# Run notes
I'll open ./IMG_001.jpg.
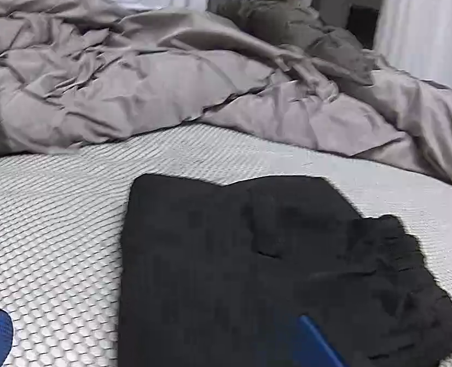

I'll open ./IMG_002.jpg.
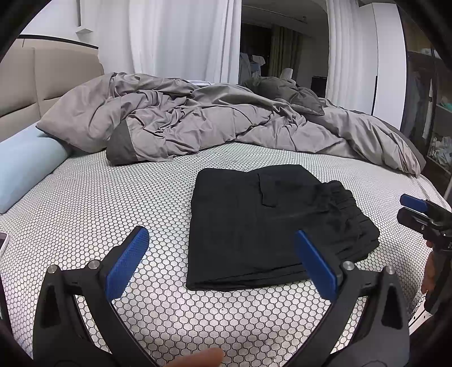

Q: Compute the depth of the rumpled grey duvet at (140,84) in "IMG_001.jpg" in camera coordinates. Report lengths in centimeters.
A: Around 62.0 centimetres
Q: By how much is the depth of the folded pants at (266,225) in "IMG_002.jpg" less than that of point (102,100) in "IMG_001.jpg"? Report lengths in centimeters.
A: 30.9 centimetres
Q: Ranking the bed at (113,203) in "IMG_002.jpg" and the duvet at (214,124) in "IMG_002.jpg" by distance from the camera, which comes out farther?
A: The duvet
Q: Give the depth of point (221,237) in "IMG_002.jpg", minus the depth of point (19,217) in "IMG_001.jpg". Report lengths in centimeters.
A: -9.8 centimetres
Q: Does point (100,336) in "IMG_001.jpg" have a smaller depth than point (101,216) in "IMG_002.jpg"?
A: Yes
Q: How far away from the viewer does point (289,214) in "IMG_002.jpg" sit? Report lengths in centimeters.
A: Around 28.4 centimetres
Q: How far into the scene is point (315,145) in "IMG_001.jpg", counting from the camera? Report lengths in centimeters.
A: Around 72.4 centimetres
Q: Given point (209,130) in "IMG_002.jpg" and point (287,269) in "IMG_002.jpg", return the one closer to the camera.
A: Point (287,269) in "IMG_002.jpg"
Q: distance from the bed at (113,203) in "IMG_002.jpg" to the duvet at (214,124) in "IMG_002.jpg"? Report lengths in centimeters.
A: Around 45.6 centimetres
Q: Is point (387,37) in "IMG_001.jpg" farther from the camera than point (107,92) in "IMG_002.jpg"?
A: Yes
